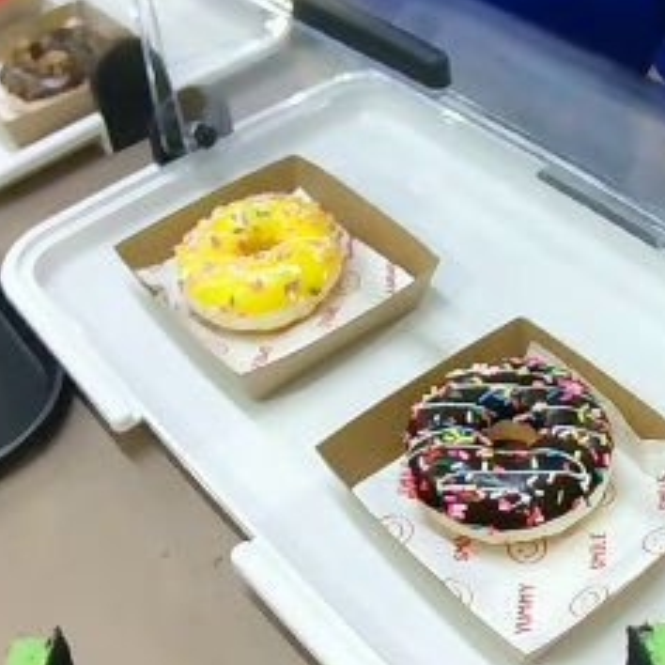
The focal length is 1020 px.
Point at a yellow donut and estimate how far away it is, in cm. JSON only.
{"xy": [260, 260], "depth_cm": 54.1}
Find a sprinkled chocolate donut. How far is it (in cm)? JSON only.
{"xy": [511, 443], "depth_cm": 44.1}
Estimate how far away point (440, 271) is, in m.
0.58
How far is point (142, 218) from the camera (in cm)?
62.0
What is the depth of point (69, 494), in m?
0.48
